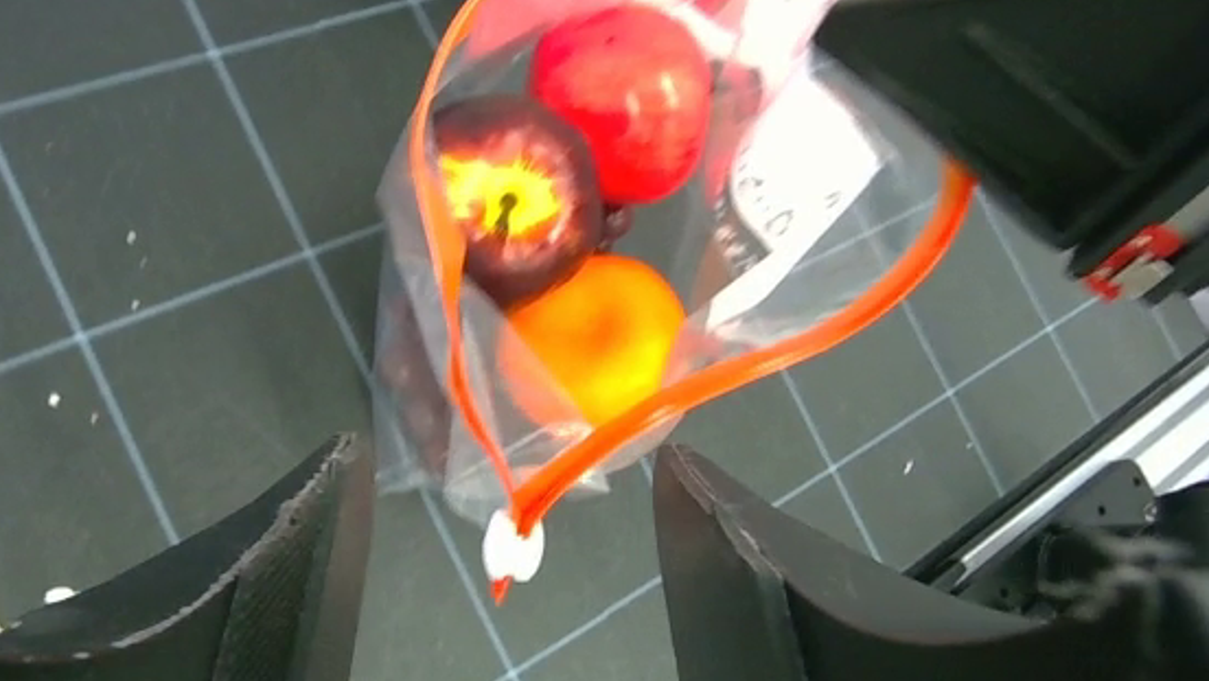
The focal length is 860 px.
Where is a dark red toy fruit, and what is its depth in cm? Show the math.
Position in the image: (517, 167)
Edges: (499, 96), (547, 287)
Size in pixels = √((547 - 499)² + (287 - 96)²) = 197 px
Actual size ≈ 6.4 cm
Depth = focal length · actual size / size in pixels = 860 · 6.4 / 197 = 27.9 cm
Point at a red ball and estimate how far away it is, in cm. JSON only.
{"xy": [625, 73], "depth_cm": 31.6}
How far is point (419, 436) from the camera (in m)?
0.399
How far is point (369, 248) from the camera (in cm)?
41.3
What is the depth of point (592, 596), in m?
0.412
